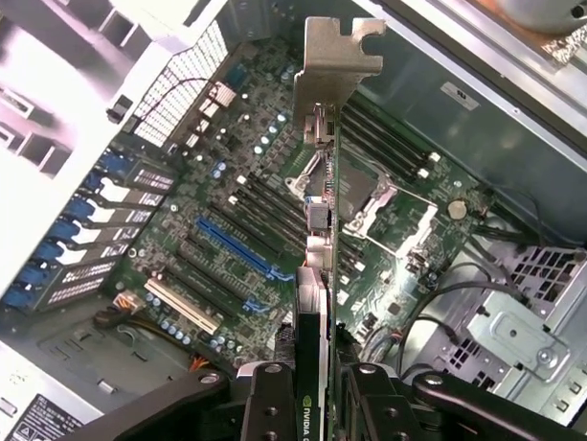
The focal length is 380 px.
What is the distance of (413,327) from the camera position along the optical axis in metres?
0.405

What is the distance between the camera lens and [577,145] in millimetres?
249

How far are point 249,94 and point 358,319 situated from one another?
264mm

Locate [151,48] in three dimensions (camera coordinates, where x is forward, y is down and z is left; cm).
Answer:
(24.8, -11.3, 9.3)

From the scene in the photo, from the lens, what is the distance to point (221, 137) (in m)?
0.394

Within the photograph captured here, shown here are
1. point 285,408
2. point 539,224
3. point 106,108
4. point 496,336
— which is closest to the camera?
point 285,408

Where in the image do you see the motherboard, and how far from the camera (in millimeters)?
[411,268], 395 millimeters

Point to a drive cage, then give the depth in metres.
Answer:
(516, 340), 0.316 metres

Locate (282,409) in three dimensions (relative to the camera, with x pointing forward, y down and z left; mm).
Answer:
(84, 42, 2)

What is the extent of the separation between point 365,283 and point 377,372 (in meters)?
0.298

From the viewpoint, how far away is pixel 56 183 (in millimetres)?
247

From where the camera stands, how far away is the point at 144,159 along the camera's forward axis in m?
0.304

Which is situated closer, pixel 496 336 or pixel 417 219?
pixel 496 336

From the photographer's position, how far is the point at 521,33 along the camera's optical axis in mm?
420

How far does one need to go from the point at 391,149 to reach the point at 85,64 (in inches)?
13.56

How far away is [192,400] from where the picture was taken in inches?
3.49

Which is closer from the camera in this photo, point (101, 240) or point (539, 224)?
point (101, 240)

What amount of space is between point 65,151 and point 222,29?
0.699 ft

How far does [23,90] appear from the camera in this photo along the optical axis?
1.351 ft

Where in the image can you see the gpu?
(320,268)
